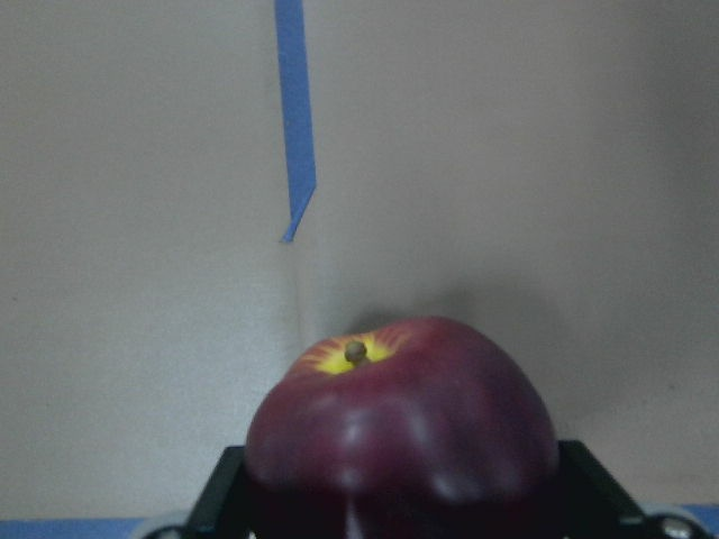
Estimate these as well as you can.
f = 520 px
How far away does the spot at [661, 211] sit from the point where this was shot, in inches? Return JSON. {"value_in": 6.5}
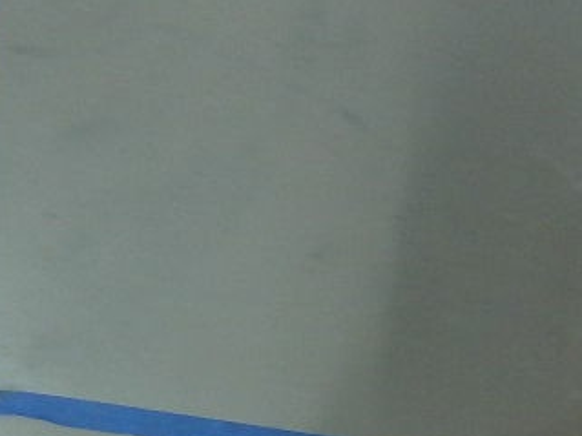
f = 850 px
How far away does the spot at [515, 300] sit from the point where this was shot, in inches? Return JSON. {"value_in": 11.7}
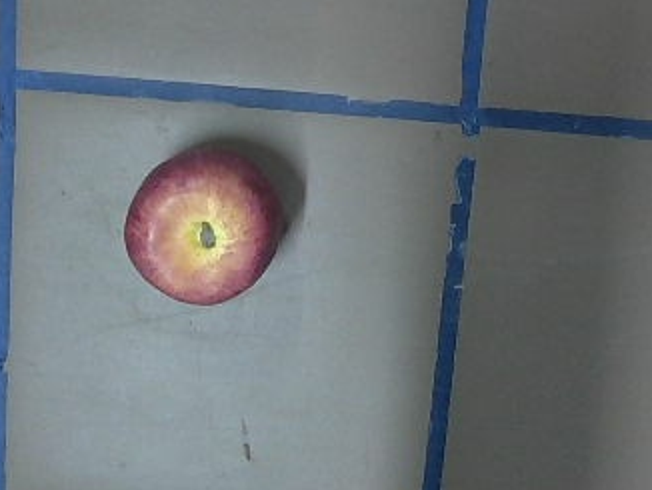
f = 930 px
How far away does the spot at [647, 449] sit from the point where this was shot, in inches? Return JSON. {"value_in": 19.8}
